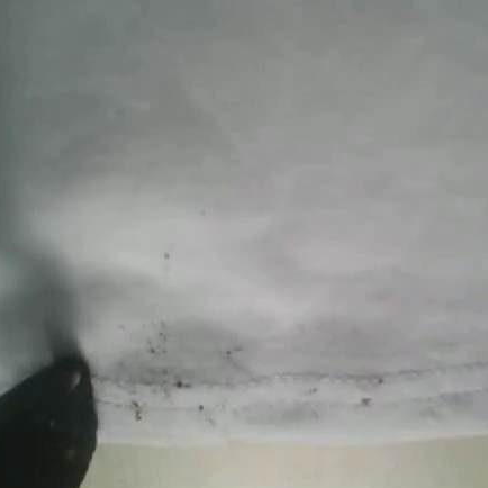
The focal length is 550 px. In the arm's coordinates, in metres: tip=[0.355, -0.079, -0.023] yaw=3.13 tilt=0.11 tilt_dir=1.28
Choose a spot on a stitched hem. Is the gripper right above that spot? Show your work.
Stitched hem: pixel (312, 392)
Spot straight below the gripper: (307, 394)
Gap right in the image: about 0.001 m
Gap up in the image: about 0.003 m
Image right, in the arm's axes = (cos(yaw), sin(yaw)) = (cos(3.13), sin(3.13)) = (-1.000, 0.012)
Image up, in the arm's axes = (-sin(yaw), cos(yaw)) = (-0.012, -1.000)
Move = gap right * image right + gap up * image up = 0.001 * (-1.000, 0.012) + 0.003 * (-0.012, -1.000) = (-0.001, -0.003) m
Goal = tip + move = (0.355, -0.079) + (-0.001, -0.003) = (0.354, -0.082) m
Length of the move = sqrt((-0.001)^2 + (-0.003)^2) = 0.003 m
Lined up (within 0.02 m)? 0.003 < 0.02, so yes
